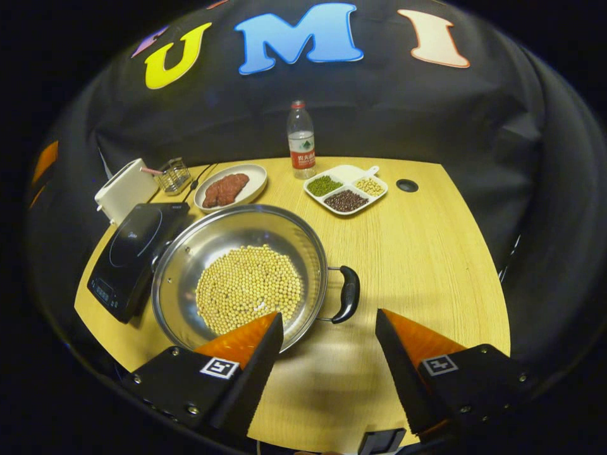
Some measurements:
Of the point at <434, 301> and the point at <174, 119>, nearest the camera position is the point at <434, 301>.
Along the camera's viewing axis, the point at <412, 224> is 34 cm out.
The point at <341, 201> and the point at <174, 119> are 66 cm apart.
Seen from the camera, the point at <191, 171> lies at a depth of 67 cm.
The point at <258, 299> and the point at <412, 224> are 31 cm apart.
The point at <241, 292> sits 29 cm from the camera.
Along the camera's viewing axis, the point at <258, 299> is 28 cm out.
The image puts the point at <341, 201> at a depth of 40 cm.
